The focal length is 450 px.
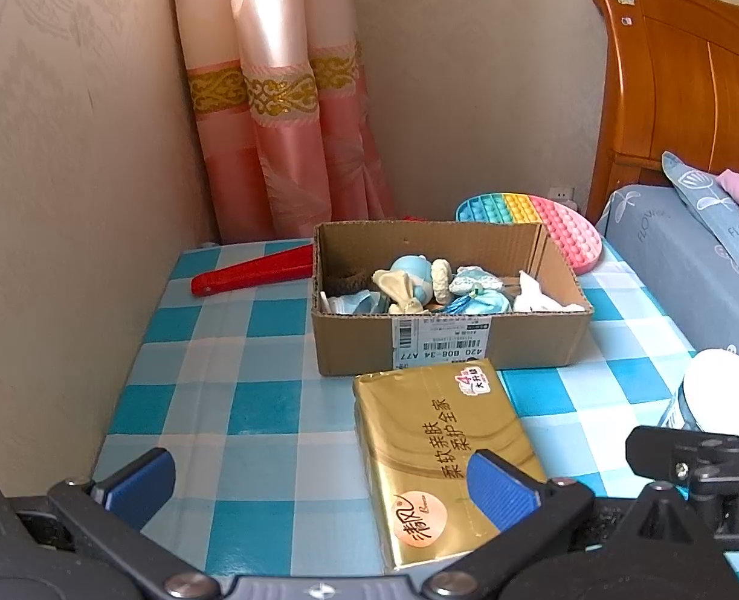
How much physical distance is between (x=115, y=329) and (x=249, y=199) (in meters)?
0.348

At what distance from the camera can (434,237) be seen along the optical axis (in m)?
0.435

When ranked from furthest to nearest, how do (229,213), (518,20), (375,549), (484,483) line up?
1. (518,20)
2. (229,213)
3. (375,549)
4. (484,483)

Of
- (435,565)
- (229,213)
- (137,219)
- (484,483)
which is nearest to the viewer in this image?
(484,483)

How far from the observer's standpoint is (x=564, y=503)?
0.082 m

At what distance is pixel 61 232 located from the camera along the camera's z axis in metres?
0.277

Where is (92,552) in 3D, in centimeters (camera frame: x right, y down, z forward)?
(-5.1, 4.7, 6.3)

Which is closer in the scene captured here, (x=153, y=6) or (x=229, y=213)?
(x=153, y=6)

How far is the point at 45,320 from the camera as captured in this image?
0.824ft

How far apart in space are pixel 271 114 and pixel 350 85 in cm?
15.9

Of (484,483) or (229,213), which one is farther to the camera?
(229,213)

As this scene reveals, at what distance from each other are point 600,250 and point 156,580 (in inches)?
22.57

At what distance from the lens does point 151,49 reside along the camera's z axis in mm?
434

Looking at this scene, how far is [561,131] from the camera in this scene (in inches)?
45.18

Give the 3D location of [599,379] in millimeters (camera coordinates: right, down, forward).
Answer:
(206, 65, 359)

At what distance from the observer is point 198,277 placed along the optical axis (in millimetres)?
472

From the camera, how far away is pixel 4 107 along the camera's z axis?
0.198 metres

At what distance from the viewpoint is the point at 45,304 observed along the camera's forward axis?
253mm

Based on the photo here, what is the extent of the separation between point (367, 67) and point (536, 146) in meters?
0.520

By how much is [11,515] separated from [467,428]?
229 millimetres

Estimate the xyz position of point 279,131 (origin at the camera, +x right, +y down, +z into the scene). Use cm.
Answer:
(-10.8, -21.3, 52.9)

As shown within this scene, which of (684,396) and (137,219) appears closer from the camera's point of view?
(684,396)

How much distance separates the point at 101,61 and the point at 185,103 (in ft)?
0.824
